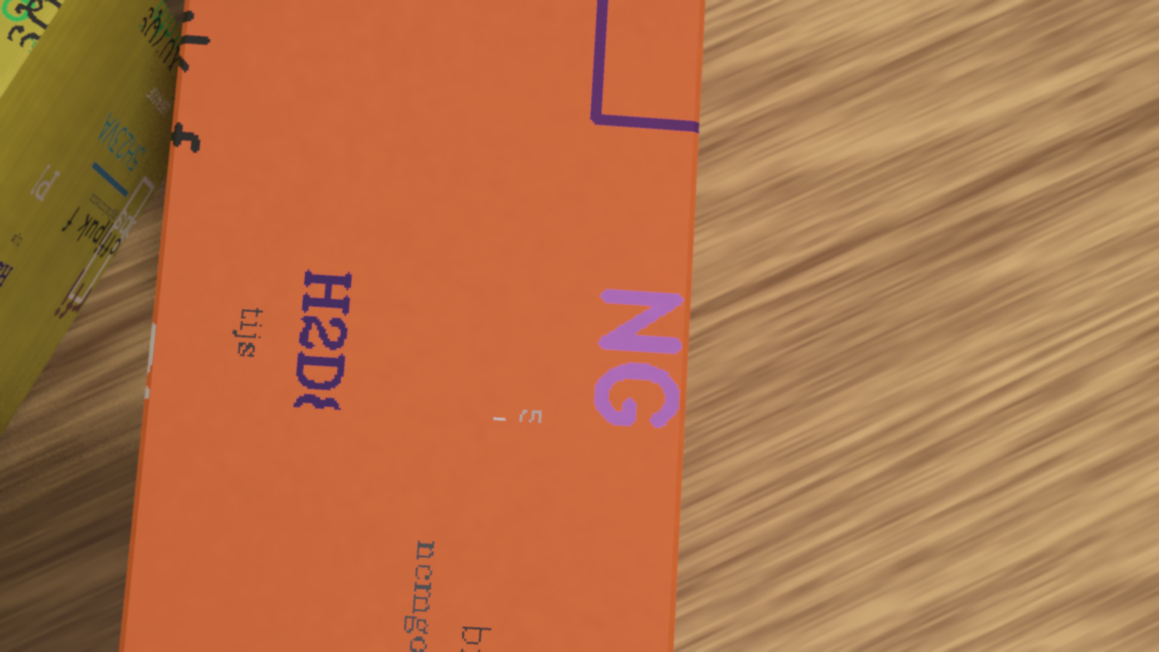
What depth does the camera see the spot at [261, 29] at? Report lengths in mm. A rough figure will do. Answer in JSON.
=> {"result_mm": 189}
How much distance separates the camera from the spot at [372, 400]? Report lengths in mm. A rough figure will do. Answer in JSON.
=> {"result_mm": 183}
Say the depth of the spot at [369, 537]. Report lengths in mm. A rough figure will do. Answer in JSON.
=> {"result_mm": 181}
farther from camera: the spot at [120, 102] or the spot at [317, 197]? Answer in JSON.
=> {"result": "spot at [120, 102]"}
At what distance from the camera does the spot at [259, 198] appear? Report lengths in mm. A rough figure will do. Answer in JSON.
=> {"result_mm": 186}
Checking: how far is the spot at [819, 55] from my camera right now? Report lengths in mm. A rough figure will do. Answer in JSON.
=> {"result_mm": 273}
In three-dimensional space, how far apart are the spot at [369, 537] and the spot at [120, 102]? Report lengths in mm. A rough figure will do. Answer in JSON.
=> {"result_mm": 88}
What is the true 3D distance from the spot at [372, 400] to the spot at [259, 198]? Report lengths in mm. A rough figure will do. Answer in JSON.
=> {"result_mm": 29}
